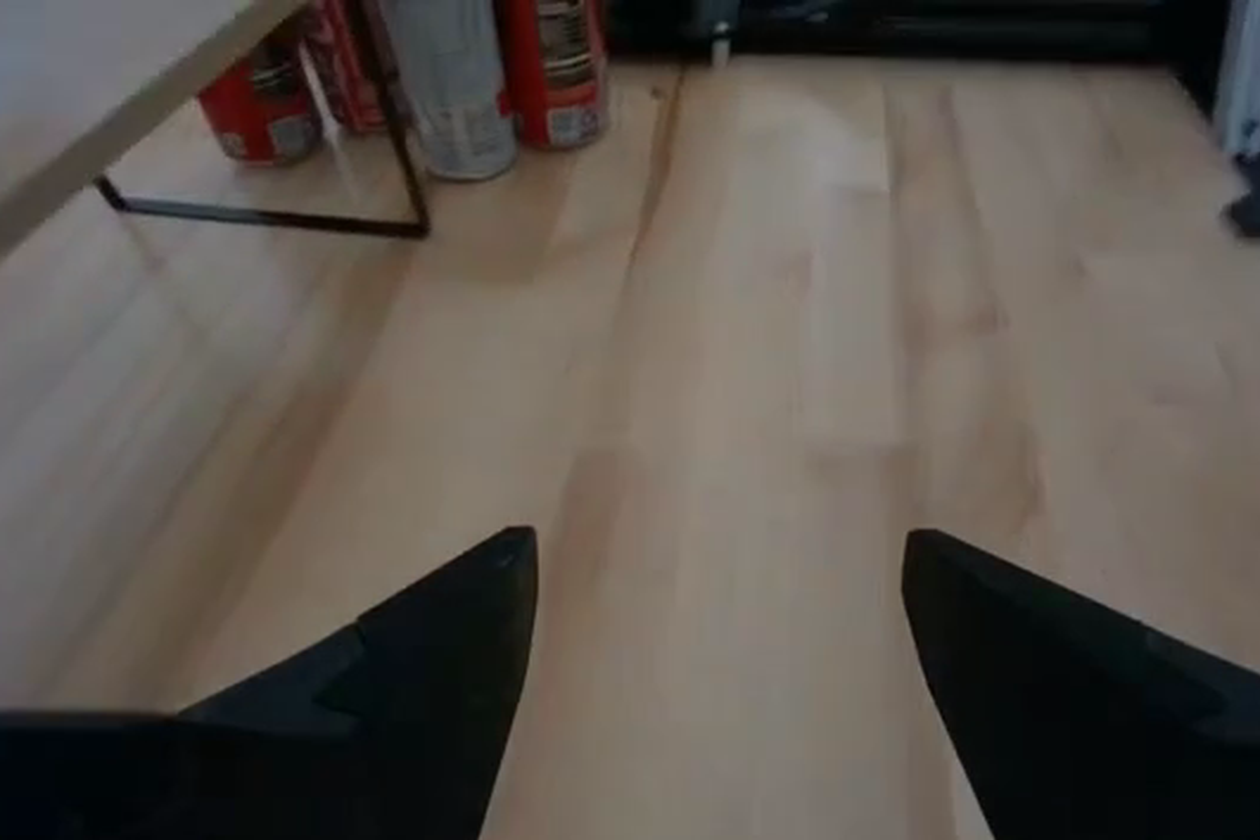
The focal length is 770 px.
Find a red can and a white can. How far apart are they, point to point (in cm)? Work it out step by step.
Red can: at (255, 103), depth ~ 43.8 cm
White can: at (459, 48), depth ~ 39.9 cm
Difference across the image ~ 12.9 cm
Depth difference = 43.8 - 39.9 = 3.9 cm
Total distance = sqrt(difference across the image**2 + depth difference**2) = sqrt(12.9**2 + 3.9**2) = 13.5 cm
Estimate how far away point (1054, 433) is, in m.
0.319
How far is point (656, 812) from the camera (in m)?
0.231
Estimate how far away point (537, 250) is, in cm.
41.0
